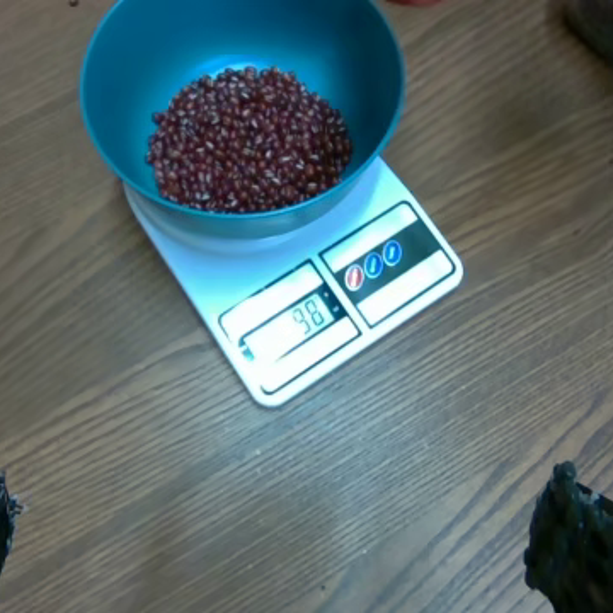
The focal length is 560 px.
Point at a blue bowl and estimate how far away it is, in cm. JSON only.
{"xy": [166, 41], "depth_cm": 32.5}
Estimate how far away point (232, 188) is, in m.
0.319
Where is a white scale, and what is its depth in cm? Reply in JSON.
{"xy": [302, 295], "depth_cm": 33.3}
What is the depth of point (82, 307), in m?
0.354
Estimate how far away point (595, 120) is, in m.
0.392
